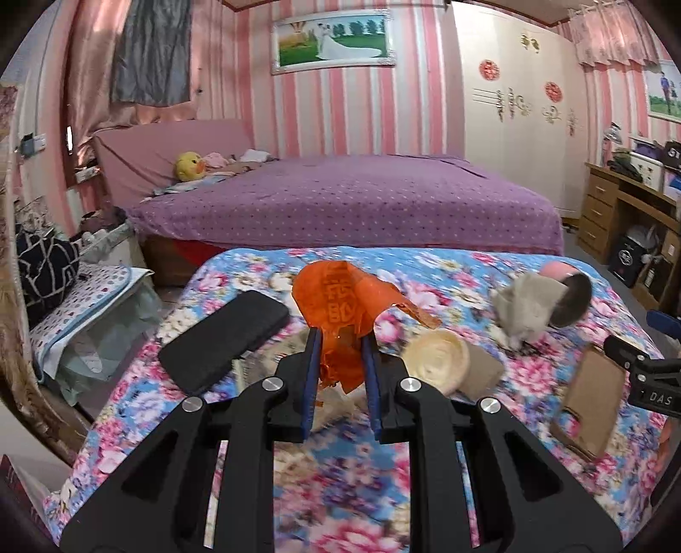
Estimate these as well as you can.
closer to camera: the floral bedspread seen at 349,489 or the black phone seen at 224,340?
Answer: floral bedspread
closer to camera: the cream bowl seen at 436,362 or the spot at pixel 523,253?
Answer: cream bowl seen at 436,362
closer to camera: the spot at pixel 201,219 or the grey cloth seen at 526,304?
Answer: grey cloth seen at 526,304
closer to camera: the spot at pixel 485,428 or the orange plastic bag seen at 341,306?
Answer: spot at pixel 485,428
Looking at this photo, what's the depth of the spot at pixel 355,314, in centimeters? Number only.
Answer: 11.3
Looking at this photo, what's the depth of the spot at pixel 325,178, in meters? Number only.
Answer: 1.200
